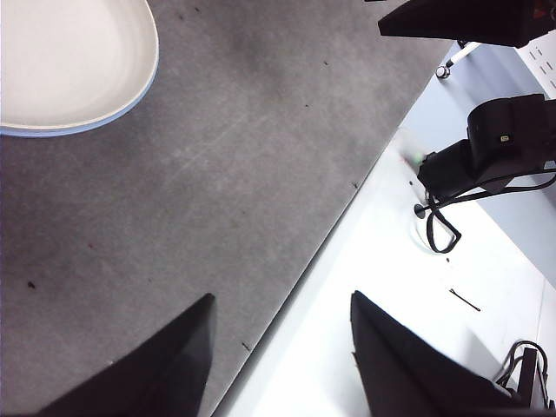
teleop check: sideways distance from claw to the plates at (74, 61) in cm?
16.0 cm to the left

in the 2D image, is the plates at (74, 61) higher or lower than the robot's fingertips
higher

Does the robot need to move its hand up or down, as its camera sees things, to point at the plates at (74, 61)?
up

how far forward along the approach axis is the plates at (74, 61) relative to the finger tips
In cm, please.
21.5 cm

